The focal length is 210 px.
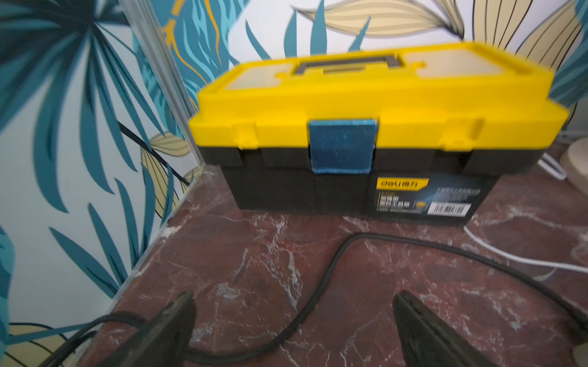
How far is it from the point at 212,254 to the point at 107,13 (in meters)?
0.382

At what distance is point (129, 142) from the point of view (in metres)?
0.347

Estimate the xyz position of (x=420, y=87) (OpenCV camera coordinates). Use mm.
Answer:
(109, -77, 177)

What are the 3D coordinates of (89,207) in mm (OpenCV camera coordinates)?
(-282, 32, 284)

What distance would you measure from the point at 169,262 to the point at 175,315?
0.248m

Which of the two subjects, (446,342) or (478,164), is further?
(478,164)

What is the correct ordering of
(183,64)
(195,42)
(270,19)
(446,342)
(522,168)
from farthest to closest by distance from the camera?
1. (183,64)
2. (195,42)
3. (270,19)
4. (522,168)
5. (446,342)

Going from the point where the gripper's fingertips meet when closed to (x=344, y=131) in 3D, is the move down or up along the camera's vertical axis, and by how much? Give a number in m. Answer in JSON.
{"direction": "up", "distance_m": 0.097}

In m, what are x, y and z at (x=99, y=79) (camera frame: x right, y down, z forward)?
(-0.286, -0.142, 0.302)

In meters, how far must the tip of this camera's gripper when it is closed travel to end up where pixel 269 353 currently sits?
0.154

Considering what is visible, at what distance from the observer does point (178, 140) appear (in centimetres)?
46.6

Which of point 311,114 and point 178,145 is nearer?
point 311,114

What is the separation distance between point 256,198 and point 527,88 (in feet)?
0.976

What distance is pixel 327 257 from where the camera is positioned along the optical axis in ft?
0.881

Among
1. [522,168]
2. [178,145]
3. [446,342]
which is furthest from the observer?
[178,145]

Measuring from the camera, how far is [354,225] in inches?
11.77

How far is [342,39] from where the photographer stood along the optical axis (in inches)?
14.13

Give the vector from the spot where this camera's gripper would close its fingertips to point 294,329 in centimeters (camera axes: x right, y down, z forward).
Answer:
(0.1, 9.2, 11.8)

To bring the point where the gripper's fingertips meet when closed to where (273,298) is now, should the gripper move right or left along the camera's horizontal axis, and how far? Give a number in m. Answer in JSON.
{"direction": "left", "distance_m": 0.024}

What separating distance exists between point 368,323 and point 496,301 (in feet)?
0.442

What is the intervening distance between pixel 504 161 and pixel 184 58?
0.509m

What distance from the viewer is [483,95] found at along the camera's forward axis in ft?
0.559

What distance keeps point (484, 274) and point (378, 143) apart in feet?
0.623

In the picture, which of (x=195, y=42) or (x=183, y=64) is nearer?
(x=195, y=42)

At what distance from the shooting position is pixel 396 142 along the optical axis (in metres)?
0.196

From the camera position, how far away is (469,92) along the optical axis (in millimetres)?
172

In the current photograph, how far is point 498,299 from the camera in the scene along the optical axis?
21.3cm
